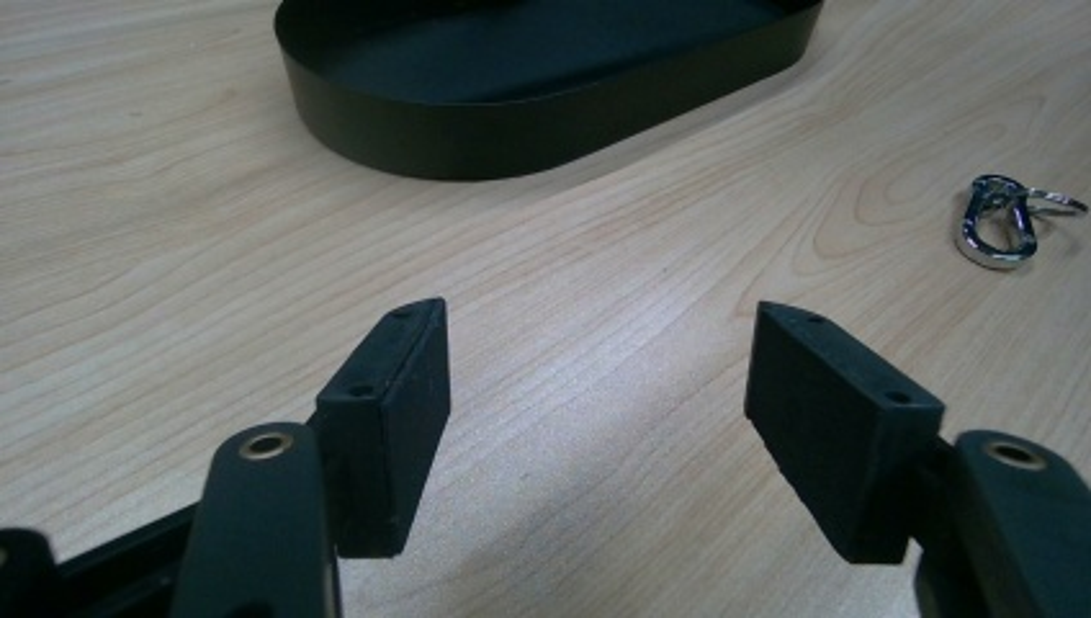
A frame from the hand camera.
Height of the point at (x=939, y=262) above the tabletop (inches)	0
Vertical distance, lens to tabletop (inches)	5
